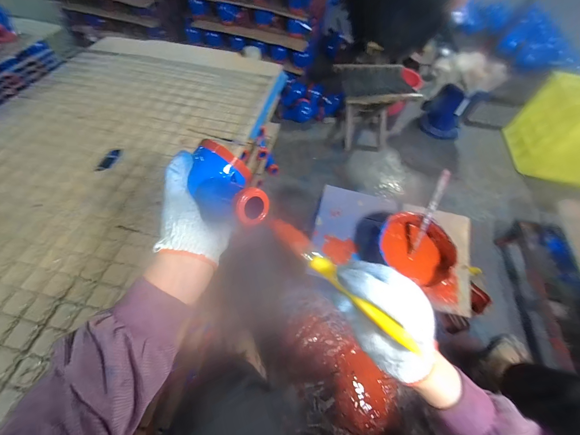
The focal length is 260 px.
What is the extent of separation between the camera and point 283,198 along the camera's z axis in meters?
1.022

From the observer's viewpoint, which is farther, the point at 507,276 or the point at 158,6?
the point at 158,6

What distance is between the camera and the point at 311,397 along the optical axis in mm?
655

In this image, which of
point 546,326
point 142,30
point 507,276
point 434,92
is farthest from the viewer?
point 142,30

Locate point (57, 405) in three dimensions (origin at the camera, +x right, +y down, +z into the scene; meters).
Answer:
(-0.177, 0.143, 0.196)

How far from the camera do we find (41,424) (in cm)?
18.8

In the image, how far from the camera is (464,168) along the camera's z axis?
1.151 meters

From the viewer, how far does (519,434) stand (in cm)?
24.8

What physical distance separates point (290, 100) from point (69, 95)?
35.19 inches

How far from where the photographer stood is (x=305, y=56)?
4.172 ft

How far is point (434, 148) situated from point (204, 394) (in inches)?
51.08

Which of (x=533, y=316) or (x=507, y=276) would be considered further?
(x=507, y=276)

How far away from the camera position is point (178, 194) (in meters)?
0.284

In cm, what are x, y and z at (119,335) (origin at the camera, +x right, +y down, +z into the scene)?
(-14.6, 10.2, 22.2)

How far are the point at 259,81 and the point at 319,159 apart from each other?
52.1cm

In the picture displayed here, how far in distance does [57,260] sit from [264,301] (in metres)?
0.470

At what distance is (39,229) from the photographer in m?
0.432

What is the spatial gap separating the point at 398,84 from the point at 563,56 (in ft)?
2.463

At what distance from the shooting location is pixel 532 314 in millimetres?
800

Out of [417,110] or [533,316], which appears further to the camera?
[417,110]

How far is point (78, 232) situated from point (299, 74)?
4.178ft

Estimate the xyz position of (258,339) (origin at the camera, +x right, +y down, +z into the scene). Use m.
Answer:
(-0.083, 0.325, 0.686)

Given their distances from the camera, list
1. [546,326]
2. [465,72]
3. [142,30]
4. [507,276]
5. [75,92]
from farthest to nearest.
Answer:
[142,30] → [465,72] → [507,276] → [546,326] → [75,92]
